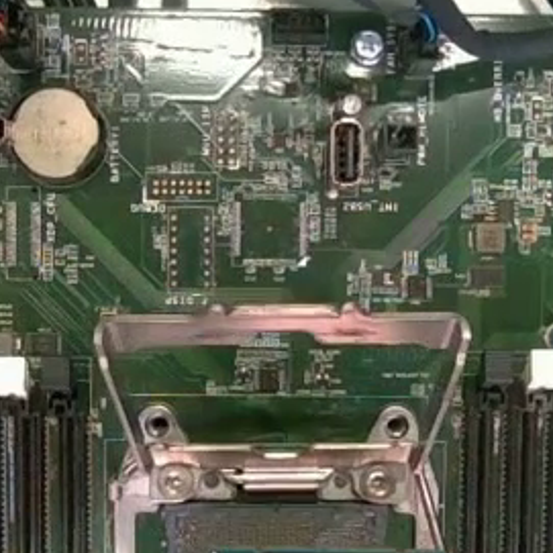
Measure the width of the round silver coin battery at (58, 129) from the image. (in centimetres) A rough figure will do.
2
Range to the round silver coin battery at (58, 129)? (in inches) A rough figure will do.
7
